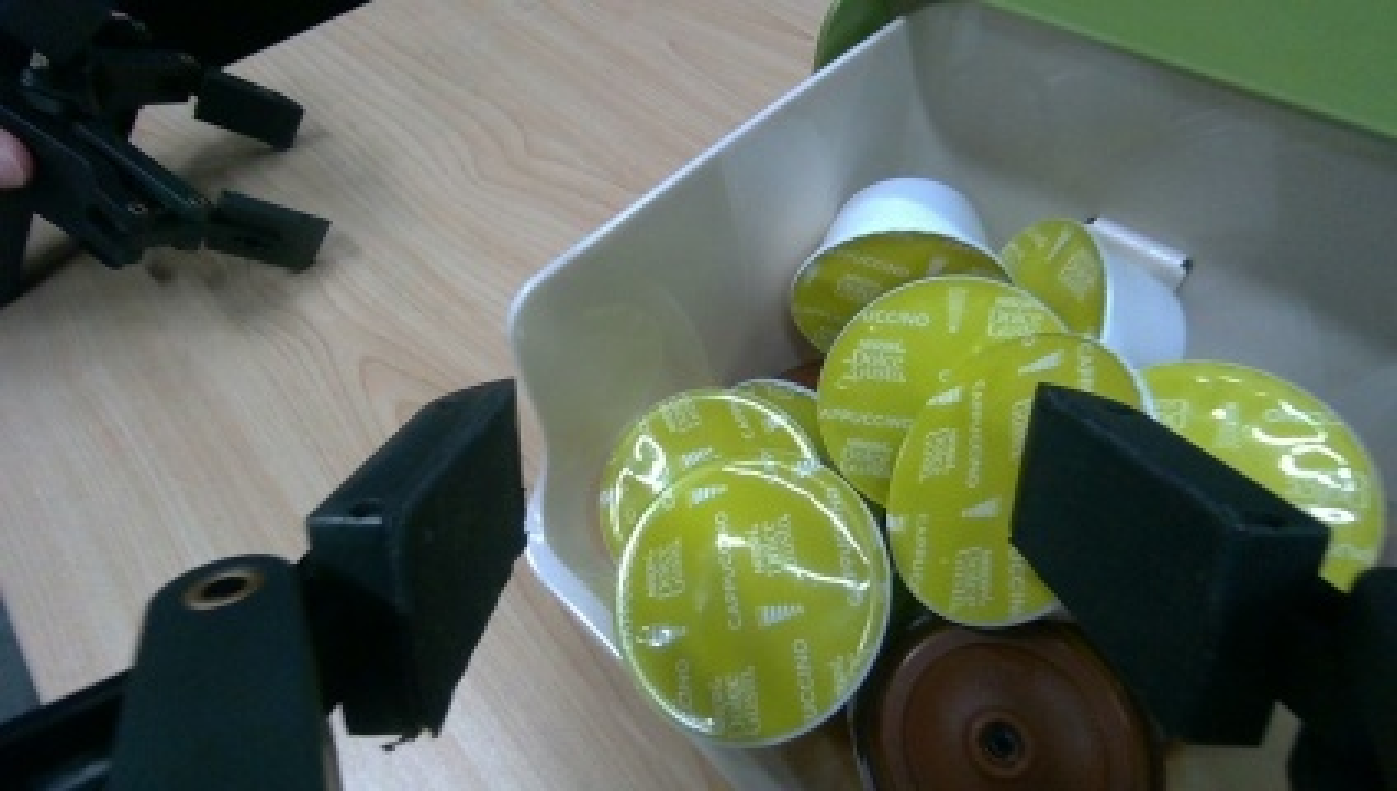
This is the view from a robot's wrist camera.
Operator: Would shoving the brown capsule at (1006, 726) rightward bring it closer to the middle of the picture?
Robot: no
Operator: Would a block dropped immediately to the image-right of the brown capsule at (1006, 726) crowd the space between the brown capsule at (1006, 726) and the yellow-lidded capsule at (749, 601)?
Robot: no
